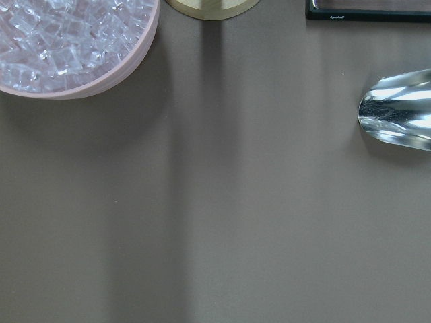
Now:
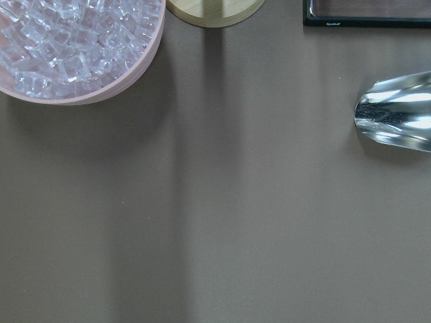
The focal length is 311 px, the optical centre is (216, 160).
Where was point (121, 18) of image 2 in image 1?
[114, 8]
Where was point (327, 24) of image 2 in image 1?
[331, 17]
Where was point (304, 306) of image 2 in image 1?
[303, 311]
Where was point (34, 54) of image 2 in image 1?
[23, 46]
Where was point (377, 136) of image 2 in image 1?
[381, 135]
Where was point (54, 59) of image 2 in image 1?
[45, 51]
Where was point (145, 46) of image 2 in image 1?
[138, 38]
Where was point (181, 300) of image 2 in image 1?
[175, 303]
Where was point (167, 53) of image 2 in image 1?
[163, 46]
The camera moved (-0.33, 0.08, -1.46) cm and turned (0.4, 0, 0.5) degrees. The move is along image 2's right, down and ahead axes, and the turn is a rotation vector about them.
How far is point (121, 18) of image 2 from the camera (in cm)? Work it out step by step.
Match in image 1: (114, 8)
Lens distortion: small
Corrected for the turn = (114, 8) rotated by (-0.4, 0, -0.5) degrees = (113, 12)
Parallax in x = 113 − 121 = -8 px, too small to triangulate
Depth by eye ≈ 32.4 cm
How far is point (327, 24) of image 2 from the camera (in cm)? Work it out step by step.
Match in image 1: (331, 17)
Lens distortion: small
Corrected for the turn = (331, 17) rotated by (-0.4, 0, -0.5) degrees = (329, 19)
Parallax in y = 19 − 24 = -5 px, too small to triangulate
Depth by eye ≈ 37.6 cm
